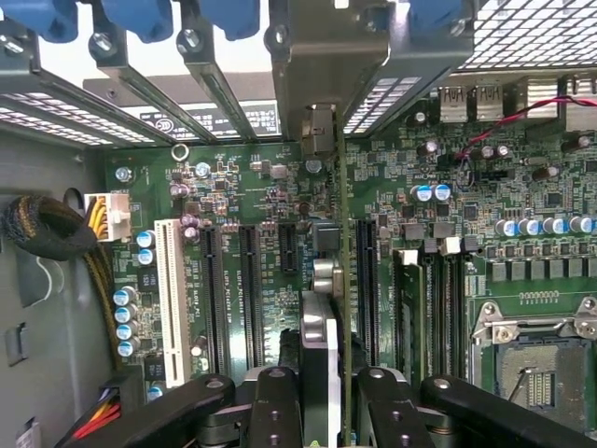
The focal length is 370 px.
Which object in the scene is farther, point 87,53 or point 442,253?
point 442,253

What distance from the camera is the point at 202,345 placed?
196 millimetres

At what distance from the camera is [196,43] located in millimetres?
83

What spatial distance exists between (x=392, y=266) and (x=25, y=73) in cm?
17.0

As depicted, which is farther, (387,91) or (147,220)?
(147,220)

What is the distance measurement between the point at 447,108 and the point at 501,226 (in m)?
0.070

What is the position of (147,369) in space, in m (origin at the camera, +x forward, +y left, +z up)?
(0.196, 0.080, -0.076)

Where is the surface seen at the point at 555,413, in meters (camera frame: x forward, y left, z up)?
(0.203, -0.144, -0.104)

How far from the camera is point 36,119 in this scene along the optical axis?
126mm

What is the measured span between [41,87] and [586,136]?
23.1cm

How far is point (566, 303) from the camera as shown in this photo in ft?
0.656

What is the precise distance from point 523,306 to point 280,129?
0.532 ft

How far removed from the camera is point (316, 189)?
19.5 cm

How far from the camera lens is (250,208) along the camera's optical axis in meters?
0.195

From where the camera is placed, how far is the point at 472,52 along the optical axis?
0.085 m

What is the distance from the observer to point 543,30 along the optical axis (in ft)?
0.379

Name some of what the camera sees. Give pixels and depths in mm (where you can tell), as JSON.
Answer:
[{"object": "gpu", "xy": [328, 309]}, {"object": "motherboard", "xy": [253, 200], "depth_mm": 195}]

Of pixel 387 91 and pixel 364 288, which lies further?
pixel 364 288
